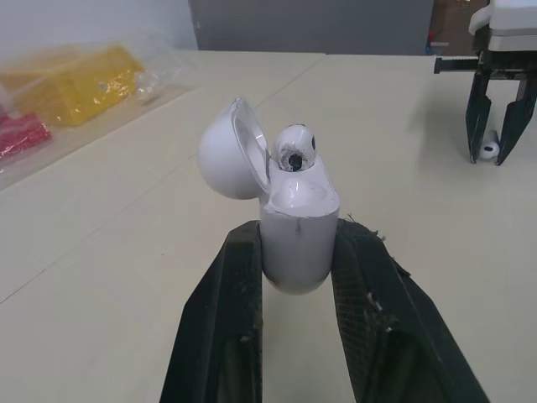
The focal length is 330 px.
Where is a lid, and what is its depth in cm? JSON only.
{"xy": [233, 157], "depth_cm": 7.5}
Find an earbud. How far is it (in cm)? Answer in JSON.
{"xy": [295, 153], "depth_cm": 8.0}
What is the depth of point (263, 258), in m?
0.086
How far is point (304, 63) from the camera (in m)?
0.605
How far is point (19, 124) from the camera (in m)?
0.434
